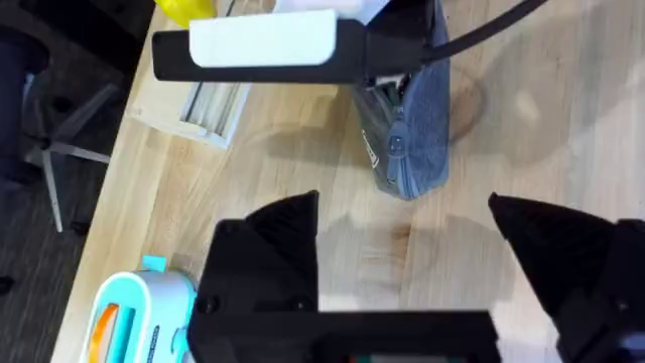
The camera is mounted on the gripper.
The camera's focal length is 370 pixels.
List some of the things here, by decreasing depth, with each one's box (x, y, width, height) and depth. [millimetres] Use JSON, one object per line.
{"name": "wooden tray", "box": [126, 0, 148, 148], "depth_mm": 444}
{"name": "light blue tape dispenser", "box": [80, 256, 117, 107], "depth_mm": 387}
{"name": "gray pencil case", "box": [353, 1, 97, 199], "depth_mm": 318}

